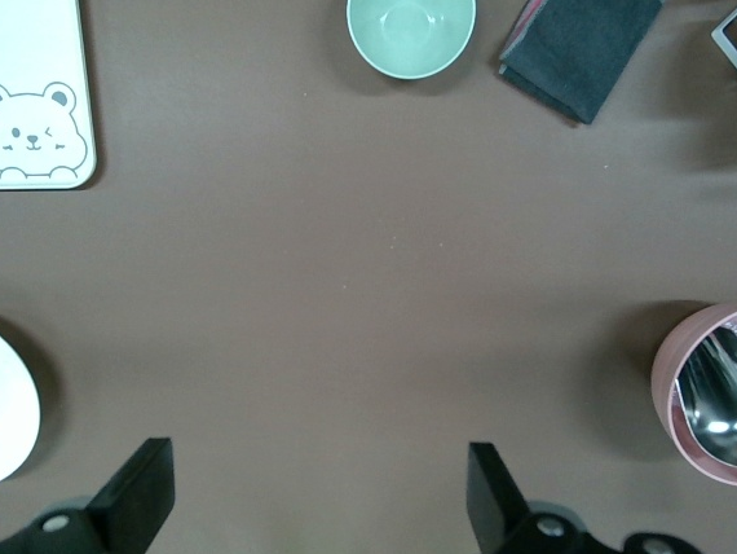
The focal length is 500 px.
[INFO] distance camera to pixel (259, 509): 62.5 centimetres
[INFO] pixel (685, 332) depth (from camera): 52.1 centimetres
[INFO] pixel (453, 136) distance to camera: 53.4 centimetres
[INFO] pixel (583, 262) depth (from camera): 56.3 centimetres
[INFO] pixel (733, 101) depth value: 52.8 centimetres
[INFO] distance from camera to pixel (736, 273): 56.7 centimetres
